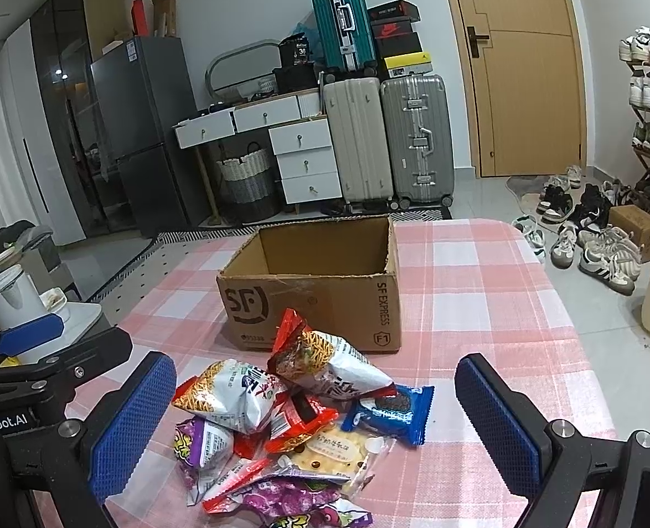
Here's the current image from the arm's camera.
> How far are the point at (x=98, y=12) and the point at (x=157, y=381) from each other in centimetres? Roughly is fine. Say it as you would aloud.
Three hundred eighteen centimetres
> the point at (x=550, y=16) vs the point at (x=576, y=213), which is further away
The point at (x=550, y=16)
> Check whether the distance from the camera to the point at (x=157, y=381) exceeds 13 centimetres. Yes or no?
No
> Which sits in front relative to the camera, the point at (x=98, y=12) or the point at (x=593, y=205)?
The point at (x=593, y=205)
> Determine whether the point at (x=295, y=105) or the point at (x=240, y=229) is closer to the camera.
The point at (x=295, y=105)
